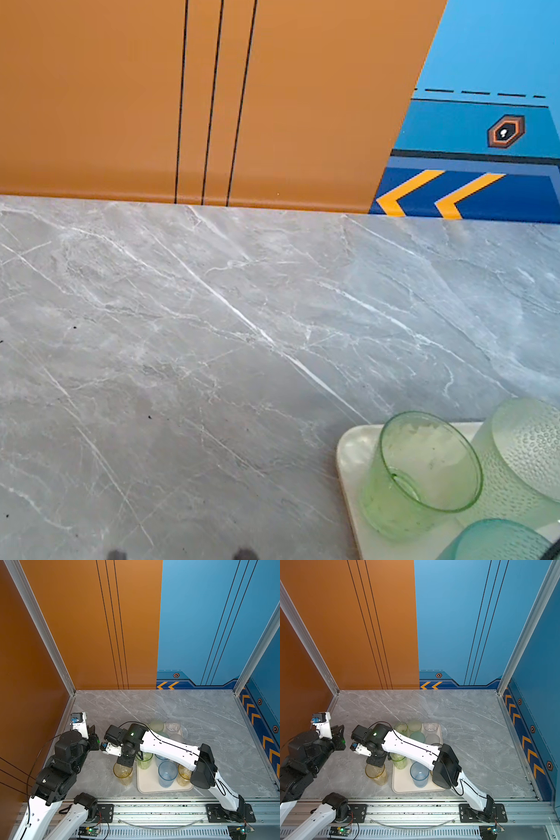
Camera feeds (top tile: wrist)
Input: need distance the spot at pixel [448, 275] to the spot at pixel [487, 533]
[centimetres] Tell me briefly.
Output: Around 38.5 centimetres, point to point.
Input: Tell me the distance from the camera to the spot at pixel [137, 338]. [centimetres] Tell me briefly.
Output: Looks like 51.2 centimetres.
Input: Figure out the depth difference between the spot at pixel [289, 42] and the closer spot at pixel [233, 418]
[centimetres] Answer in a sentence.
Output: It's 11.4 centimetres deeper.
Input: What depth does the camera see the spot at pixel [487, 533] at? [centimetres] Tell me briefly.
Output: Around 32.9 centimetres.
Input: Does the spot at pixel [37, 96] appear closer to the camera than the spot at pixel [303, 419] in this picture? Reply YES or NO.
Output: NO
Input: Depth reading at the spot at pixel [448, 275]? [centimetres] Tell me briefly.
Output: About 67.7 centimetres from the camera.
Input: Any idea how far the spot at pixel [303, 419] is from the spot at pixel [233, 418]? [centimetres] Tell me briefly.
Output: About 6.6 centimetres.
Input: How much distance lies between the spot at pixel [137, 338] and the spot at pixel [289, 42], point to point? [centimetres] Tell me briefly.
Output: 35.3 centimetres
